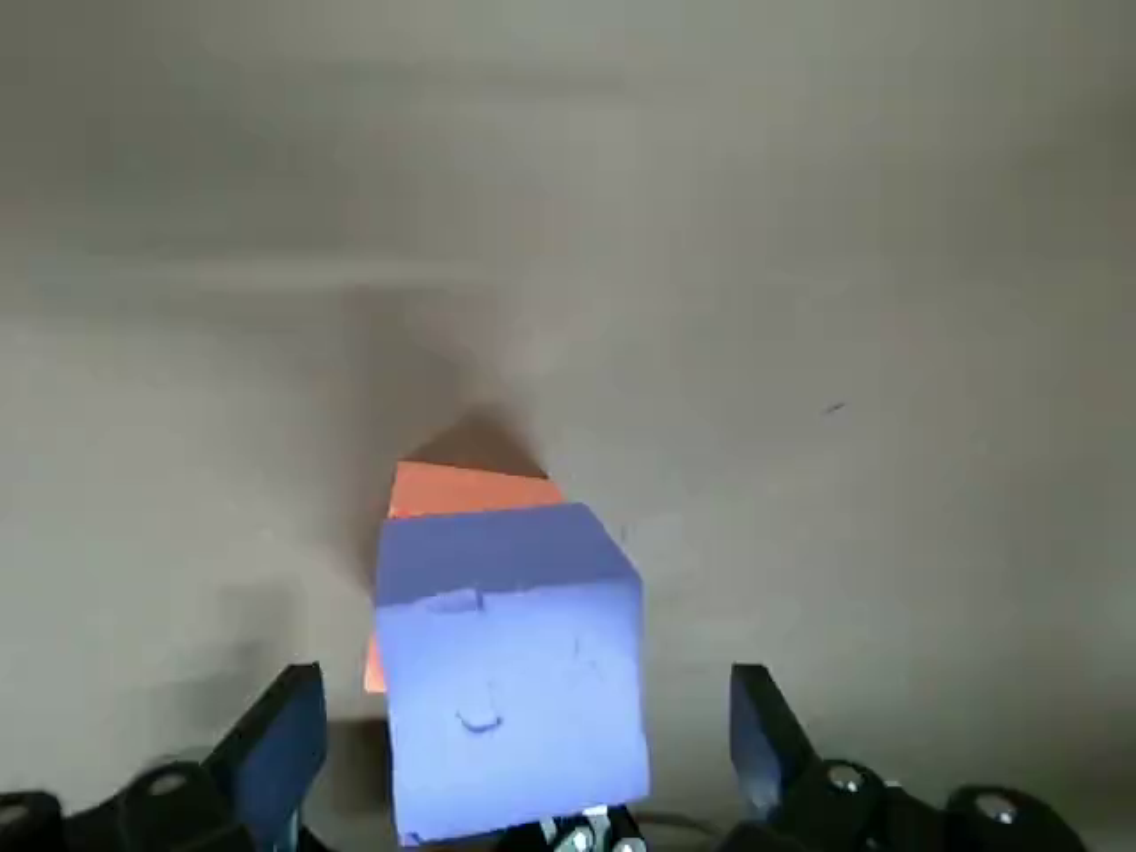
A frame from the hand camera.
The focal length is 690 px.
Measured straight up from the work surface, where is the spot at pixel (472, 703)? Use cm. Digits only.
12.5
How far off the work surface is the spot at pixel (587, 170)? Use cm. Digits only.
0.0
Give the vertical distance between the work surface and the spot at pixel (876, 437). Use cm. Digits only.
0.0
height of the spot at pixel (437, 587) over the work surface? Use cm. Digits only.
11.6
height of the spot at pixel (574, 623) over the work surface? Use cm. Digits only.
12.4
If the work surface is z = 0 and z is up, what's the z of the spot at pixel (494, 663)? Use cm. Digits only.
12.4
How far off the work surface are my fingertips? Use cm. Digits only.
11.6
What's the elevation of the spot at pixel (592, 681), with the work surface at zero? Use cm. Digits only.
12.5
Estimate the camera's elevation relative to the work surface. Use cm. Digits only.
25.8
